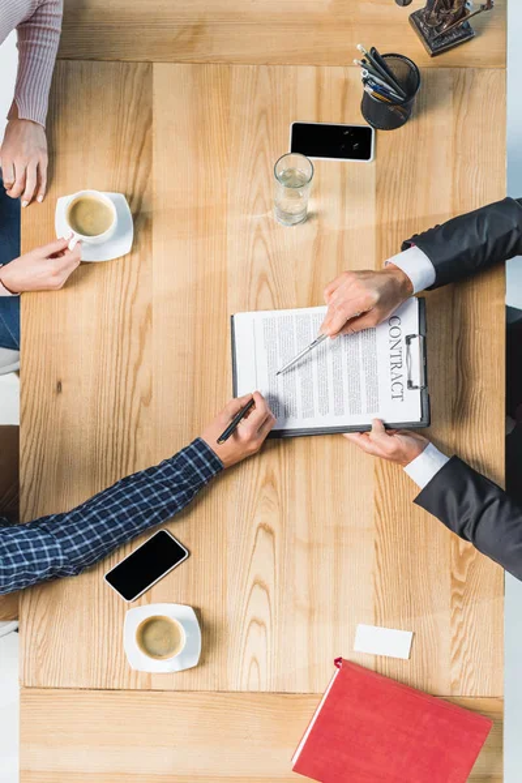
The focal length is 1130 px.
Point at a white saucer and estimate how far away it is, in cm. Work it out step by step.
Pixel: (112, 243)
Endpoints: (55, 221), (133, 236)
Size in pixels = sqrt((133 - 55)^2 + (236 - 221)^2) = 79 px
Real size: about 13.3 cm
Distance from the camera = focal length * real size / size in pixels = 1130 * 13.3 / 79 = 190.2 cm
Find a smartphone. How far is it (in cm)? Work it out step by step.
Pixel: (146, 565)
Endpoints: (114, 589), (179, 542)
Size in pixels = sqrt((179 - 114)^2 + (589 - 542)^2) = 80 px
Real size: about 13.3 cm
Distance from the camera = focal length * real size / size in pixels = 1130 * 13.3 / 80 = 187.9 cm
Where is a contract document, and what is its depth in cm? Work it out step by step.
Pixel: (333, 371)
Endpoints: (234, 360), (424, 379)
Size in pixels = sqrt((424 - 234)^2 + (379 - 360)^2) = 191 px
Real size: about 31.5 cm
Distance from the camera = focal length * real size / size in pixels = 1130 * 31.5 / 191 = 186.4 cm
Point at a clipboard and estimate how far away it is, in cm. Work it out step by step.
Pixel: (413, 383)
Endpoints: (235, 396), (426, 375)
Size in pixels = sqrt((426 - 235)^2 + (396 - 375)^2) = 192 px
Real size: about 31.3 cm
Distance from the camera = focal length * real size / size in pixels = 1130 * 31.3 / 192 = 184.2 cm
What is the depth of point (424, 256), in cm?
186.0
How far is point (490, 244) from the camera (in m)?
1.86
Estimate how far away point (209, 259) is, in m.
1.91
